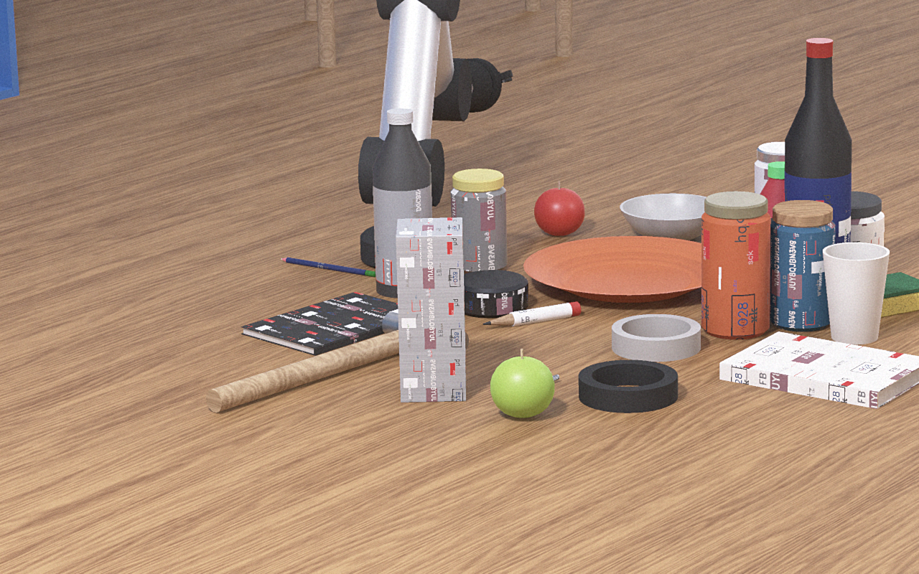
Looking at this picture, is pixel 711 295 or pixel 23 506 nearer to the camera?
pixel 23 506

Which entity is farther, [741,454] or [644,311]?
[644,311]

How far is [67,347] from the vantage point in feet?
10.681

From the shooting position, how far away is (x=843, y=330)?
3.200 m

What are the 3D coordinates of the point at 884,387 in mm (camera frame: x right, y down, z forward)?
(436, 103, 3003)

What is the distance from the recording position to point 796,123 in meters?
3.310

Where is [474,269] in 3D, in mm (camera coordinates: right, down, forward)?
(18, -21, 3487)

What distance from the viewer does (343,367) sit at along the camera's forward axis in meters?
3.136

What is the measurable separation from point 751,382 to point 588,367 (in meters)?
0.173

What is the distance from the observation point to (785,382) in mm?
3050

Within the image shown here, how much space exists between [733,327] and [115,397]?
2.235 feet

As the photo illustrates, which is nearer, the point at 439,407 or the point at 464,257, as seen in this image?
the point at 439,407

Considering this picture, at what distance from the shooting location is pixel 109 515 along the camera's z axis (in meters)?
2.751

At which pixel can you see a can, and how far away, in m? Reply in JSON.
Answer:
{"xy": [495, 293], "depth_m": 3.313}

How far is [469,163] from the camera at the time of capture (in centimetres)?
401.9

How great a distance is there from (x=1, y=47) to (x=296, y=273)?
3.720ft

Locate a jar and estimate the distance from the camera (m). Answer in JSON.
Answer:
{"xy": [800, 265], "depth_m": 3.222}

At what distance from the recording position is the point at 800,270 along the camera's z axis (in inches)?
126.91

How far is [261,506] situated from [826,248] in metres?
0.781
